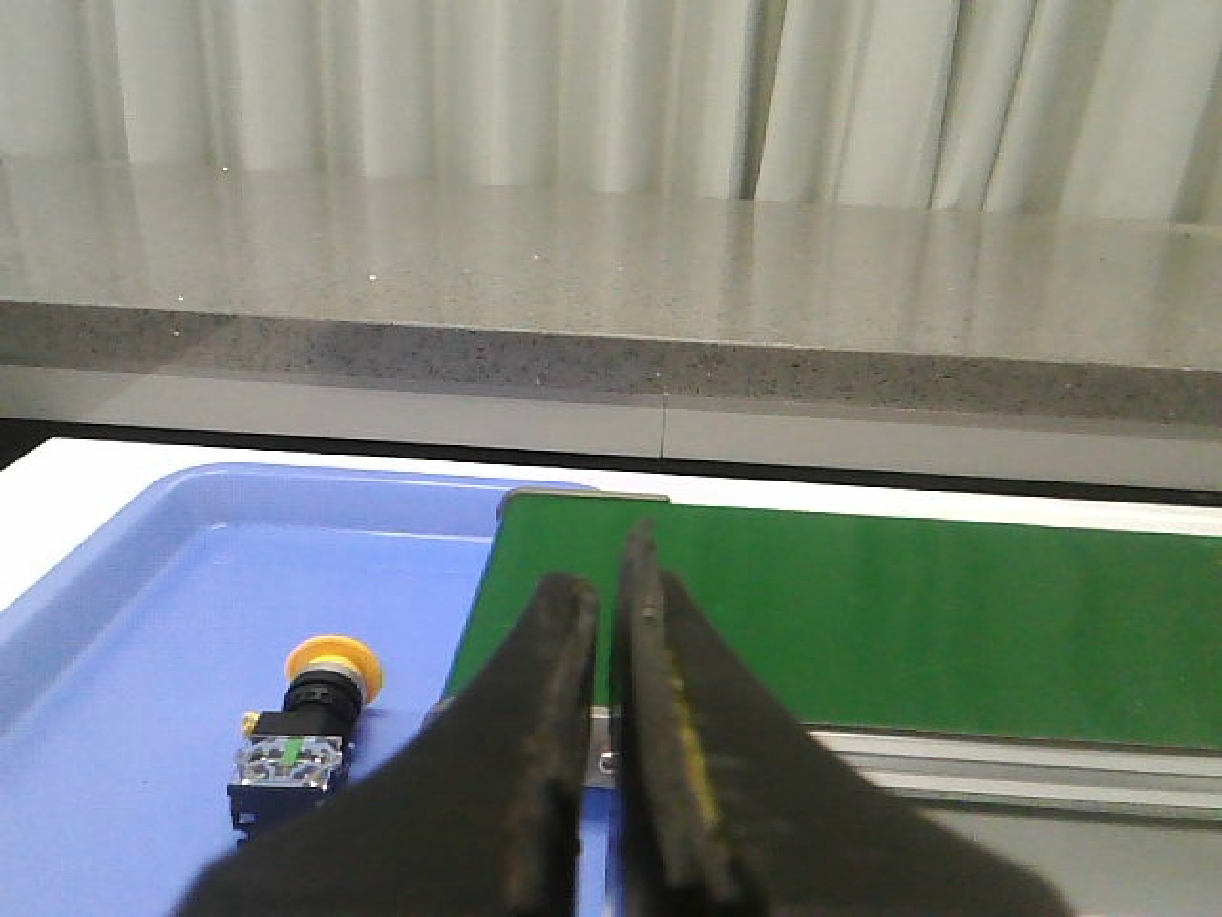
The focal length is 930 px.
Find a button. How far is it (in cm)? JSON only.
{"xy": [308, 726], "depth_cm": 34.6}
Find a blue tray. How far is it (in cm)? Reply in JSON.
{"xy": [115, 633], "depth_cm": 43.3}
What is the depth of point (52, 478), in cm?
57.8
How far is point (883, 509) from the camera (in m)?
0.601
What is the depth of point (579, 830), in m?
0.084
